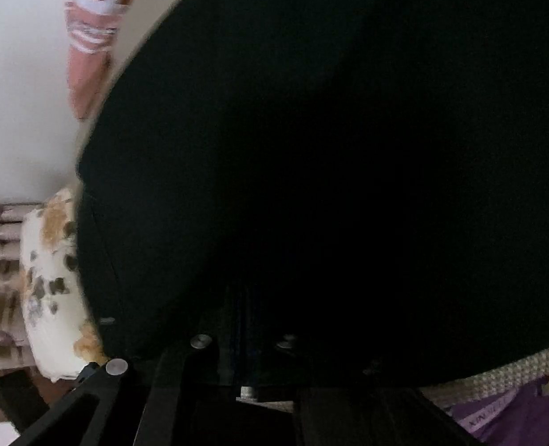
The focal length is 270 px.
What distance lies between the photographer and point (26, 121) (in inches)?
21.18

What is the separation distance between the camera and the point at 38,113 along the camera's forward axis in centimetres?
54.1

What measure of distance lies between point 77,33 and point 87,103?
188mm

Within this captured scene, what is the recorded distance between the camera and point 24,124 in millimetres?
539

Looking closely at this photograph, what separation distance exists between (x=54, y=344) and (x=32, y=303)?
0.161 m

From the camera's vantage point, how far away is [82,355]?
1.893ft

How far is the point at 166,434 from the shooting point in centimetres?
4.3

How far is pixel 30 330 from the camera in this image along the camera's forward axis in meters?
0.596

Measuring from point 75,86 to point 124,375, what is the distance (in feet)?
1.712

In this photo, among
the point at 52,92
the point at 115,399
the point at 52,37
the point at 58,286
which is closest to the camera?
the point at 115,399

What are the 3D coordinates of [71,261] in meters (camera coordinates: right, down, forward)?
(-0.570, 0.114, 0.618)

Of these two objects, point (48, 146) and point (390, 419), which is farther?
point (48, 146)

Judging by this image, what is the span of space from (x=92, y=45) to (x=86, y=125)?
0.263 m

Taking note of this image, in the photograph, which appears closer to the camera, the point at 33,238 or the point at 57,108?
the point at 57,108

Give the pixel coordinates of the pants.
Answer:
(335, 116)

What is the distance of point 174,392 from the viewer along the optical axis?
57 mm

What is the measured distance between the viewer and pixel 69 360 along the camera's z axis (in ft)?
1.892

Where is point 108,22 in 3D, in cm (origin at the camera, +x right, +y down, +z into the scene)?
(-24.0, -30.1, 27.2)
